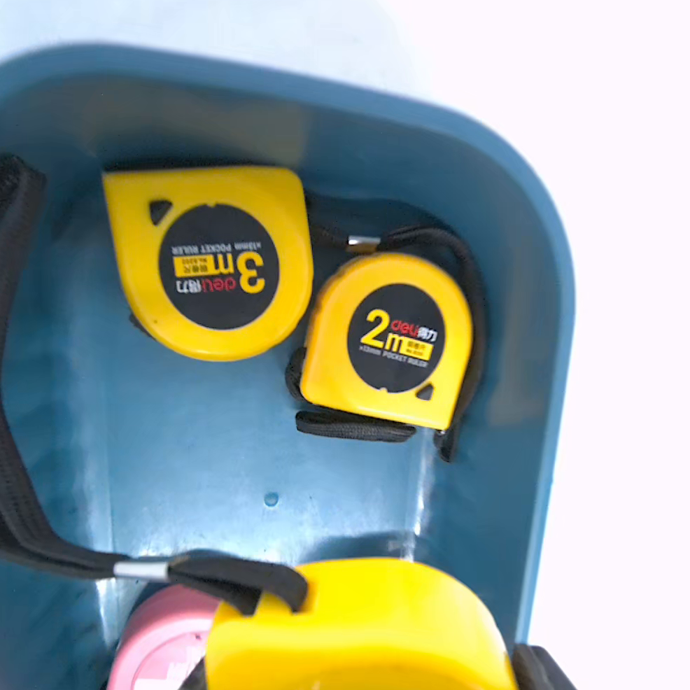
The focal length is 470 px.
is the smaller yellow tape measure located at (209, 227) thinner than 11 cm across
yes
Please tell me the depth of the smaller yellow tape measure located at (209, 227) as seen from the camera. Give it in centimetres. Digits only.
13.7
